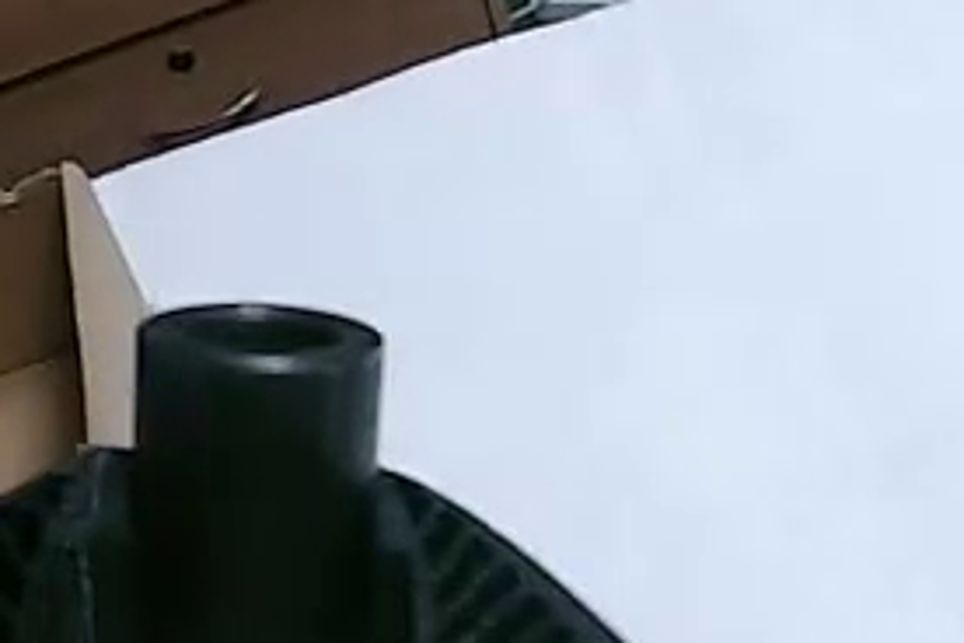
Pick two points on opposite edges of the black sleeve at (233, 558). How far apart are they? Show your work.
Real size ≈ 2.0 cm
Endpoints: (135, 551), (378, 570)
Size in the image = √((378 − 135)² + (570 − 551)²) = 244 px
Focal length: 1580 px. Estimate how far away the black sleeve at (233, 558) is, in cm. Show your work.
Depth = focal length × real size / size in the image = 1580 × 2.0 / 244 = 13.0 cm
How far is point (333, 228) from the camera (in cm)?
38.1
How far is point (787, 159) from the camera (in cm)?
34.6
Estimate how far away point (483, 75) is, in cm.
40.6
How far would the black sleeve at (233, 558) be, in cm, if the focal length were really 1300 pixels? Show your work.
Depth = focal length × real size / size in the image = 1300 × 2.0 / 244 = 10.7 cm
